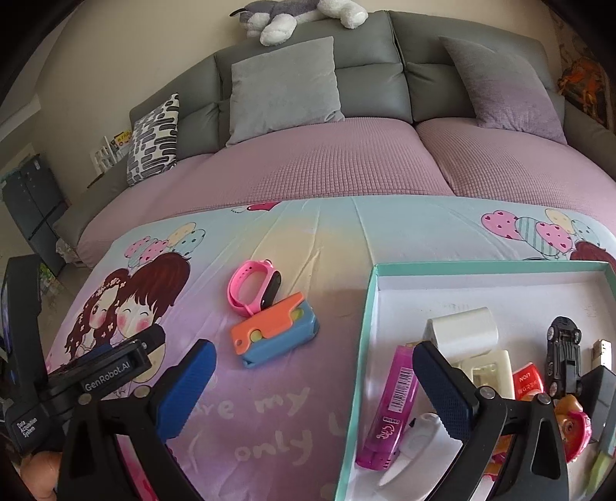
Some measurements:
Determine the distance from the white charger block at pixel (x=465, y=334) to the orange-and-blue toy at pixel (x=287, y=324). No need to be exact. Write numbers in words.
Twelve centimetres.
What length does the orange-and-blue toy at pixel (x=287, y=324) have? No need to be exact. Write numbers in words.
Seven centimetres.
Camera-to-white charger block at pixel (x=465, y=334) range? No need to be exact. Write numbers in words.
Eleven centimetres.
